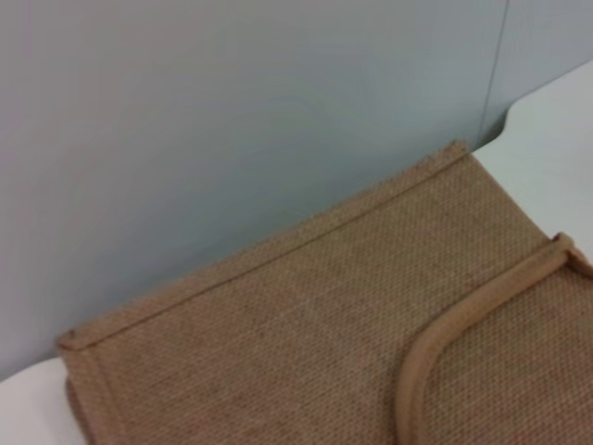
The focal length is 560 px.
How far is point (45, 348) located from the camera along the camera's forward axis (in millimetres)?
310

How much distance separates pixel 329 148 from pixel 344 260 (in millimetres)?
94

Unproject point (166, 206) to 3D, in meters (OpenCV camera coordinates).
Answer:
(-0.068, -0.010, 0.311)

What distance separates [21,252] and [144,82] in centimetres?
10.0

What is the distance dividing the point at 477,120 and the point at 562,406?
26.0 centimetres

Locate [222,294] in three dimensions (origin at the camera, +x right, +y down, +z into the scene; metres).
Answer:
(-0.035, 0.036, 0.291)

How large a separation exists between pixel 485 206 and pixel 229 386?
0.571ft

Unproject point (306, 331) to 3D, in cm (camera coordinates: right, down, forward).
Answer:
(0.8, 5.3, 28.0)

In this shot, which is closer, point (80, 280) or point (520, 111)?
point (80, 280)

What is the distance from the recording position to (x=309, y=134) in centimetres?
35.0

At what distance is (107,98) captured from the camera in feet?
0.847

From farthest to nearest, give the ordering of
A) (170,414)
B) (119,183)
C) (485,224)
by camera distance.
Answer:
(485,224) → (119,183) → (170,414)

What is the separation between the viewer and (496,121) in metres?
0.472

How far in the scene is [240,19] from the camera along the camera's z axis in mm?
279

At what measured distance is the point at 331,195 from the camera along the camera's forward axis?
394 millimetres

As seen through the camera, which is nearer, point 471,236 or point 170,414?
point 170,414

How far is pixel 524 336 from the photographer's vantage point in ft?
0.916

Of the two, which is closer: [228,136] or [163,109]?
[163,109]

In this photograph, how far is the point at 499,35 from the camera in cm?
41.4

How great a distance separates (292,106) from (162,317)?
0.140 meters

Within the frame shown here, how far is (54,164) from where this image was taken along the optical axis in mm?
259

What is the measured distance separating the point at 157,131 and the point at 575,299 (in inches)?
9.00

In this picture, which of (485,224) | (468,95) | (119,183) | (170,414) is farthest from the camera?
(468,95)
